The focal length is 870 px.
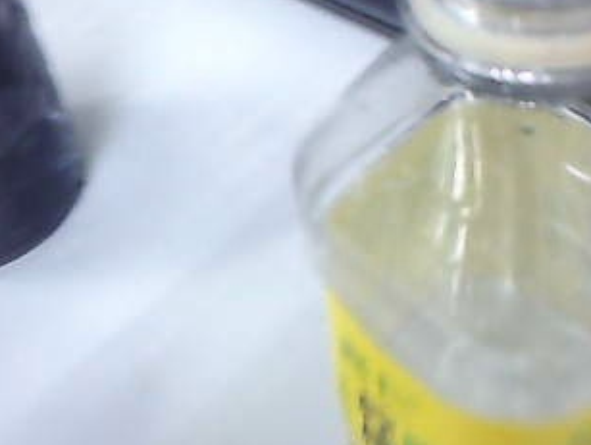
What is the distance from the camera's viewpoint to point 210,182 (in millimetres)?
299

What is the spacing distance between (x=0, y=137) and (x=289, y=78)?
0.380 feet

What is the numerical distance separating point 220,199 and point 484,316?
179 mm

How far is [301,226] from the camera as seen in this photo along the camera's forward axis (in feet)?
0.928

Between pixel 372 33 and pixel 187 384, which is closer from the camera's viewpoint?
pixel 187 384

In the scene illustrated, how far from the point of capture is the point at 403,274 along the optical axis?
124mm

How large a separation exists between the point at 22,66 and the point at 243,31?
11.9 cm

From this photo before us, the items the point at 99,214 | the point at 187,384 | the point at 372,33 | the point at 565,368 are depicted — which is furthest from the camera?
the point at 372,33

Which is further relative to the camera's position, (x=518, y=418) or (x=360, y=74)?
(x=360, y=74)

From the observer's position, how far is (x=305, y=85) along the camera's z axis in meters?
0.326

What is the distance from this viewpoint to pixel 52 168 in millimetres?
280

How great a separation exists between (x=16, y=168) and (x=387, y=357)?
0.560ft

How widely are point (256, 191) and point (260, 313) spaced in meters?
0.049

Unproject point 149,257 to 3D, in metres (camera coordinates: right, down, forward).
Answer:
(-0.046, 0.011, 0.281)

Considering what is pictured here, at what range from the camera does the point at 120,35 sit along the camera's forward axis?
1.171ft

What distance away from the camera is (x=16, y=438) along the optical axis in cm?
24.5

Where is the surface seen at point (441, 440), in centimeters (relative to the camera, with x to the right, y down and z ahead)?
(2.3, 3.4, 13.6)

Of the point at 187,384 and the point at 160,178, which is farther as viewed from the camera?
the point at 160,178

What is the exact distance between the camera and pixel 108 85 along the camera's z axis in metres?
0.337

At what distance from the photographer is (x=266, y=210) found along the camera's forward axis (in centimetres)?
28.9

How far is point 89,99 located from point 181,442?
14.9 cm

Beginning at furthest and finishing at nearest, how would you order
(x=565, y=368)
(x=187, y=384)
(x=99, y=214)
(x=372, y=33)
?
(x=372, y=33)
(x=99, y=214)
(x=187, y=384)
(x=565, y=368)

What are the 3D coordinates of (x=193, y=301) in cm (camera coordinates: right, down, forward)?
(-3.1, 2.4, 26.8)
